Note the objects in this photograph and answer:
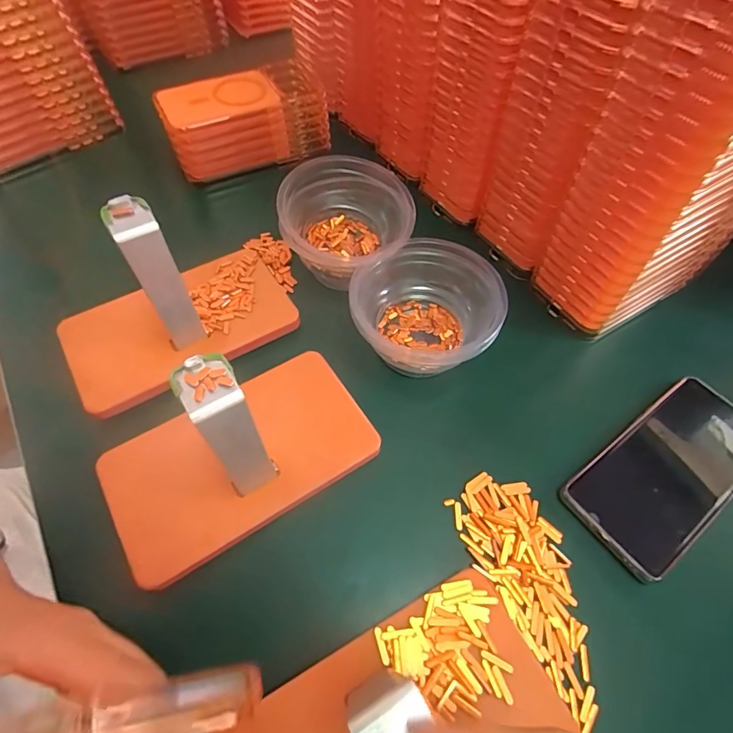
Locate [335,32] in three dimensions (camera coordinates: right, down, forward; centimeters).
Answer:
(-3.1, -33.6, 44.9)

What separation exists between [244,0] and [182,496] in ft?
2.148

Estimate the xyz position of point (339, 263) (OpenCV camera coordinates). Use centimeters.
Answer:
(-2.1, -8.0, 34.5)

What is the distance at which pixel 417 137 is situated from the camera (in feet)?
1.422

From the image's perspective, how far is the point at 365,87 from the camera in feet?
1.503

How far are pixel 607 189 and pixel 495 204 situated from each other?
0.383ft

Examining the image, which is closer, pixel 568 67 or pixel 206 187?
pixel 568 67

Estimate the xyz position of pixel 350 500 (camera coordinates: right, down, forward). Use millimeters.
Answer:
(-18, 157, 522)

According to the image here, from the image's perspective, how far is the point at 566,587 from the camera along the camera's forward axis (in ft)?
0.912

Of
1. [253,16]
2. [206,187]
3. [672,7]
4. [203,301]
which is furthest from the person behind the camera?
[253,16]

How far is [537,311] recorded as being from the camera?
1.328 feet

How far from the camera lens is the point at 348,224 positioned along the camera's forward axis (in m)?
0.417

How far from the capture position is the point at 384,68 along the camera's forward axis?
41.8cm

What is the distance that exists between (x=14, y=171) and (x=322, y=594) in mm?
564

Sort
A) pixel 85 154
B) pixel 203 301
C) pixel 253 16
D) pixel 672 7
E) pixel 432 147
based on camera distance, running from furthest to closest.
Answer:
pixel 253 16, pixel 85 154, pixel 432 147, pixel 203 301, pixel 672 7

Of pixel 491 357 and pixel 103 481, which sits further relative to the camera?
pixel 491 357

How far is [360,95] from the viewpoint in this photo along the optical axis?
47.4cm

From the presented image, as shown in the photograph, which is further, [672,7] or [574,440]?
[574,440]

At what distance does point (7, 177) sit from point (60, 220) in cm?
7.1

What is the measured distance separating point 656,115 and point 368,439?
9.94 inches

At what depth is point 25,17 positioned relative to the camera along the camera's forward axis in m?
0.402

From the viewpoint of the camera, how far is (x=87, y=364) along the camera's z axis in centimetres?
33.6

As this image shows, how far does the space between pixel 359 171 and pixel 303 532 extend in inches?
15.25
